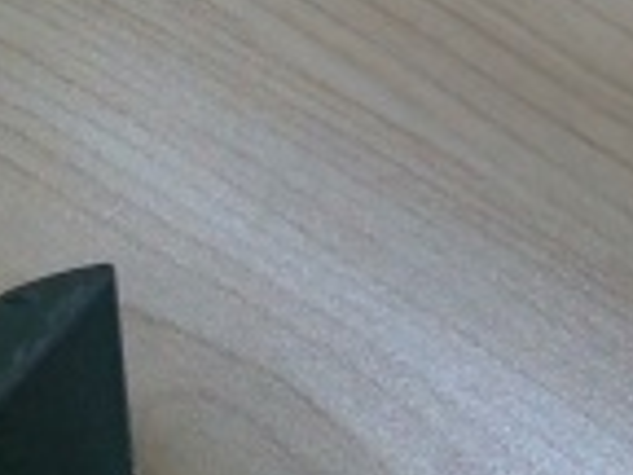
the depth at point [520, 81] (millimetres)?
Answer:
126 mm, roughly.
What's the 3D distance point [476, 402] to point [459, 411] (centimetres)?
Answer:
Just about 0.2 cm.
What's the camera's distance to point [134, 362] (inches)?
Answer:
4.4 in, roughly.
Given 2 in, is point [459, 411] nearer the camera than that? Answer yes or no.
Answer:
no
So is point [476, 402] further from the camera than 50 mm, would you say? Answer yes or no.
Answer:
yes
